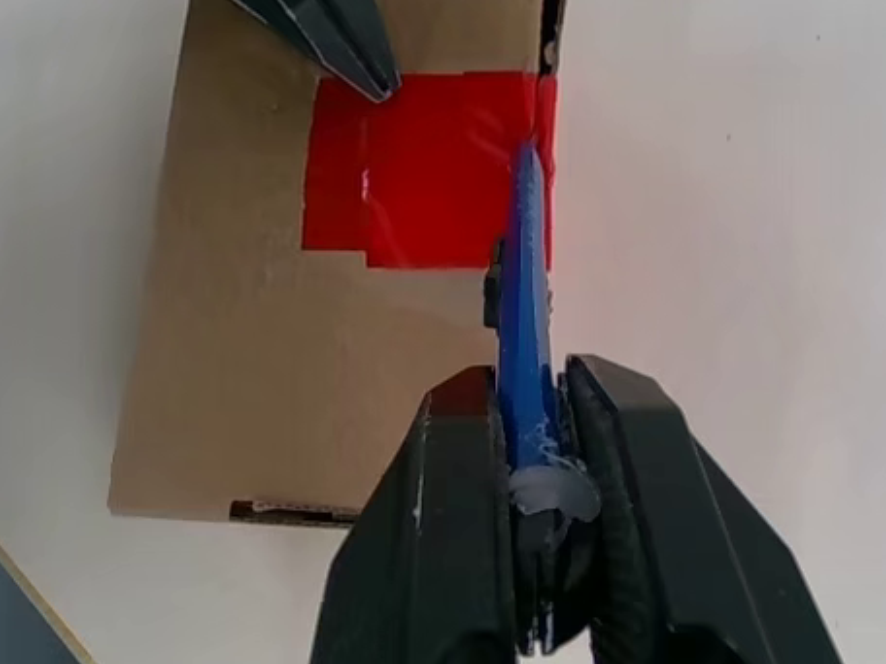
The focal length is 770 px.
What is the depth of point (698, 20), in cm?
24.3
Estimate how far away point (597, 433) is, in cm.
7.7
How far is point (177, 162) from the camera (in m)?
0.170
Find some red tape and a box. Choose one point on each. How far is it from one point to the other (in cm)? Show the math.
Red tape: at (407, 185), depth ≈ 16.8 cm
Box: at (325, 226), depth ≈ 16.7 cm
Offset across the image ≈ 2.0 cm
Depth offset = 16.8 − 16.7 = 0.1 cm
Straight-line distance = √(offset across the image² + depth offset²) = √(2.0² + 0.1²) = 2.0 cm
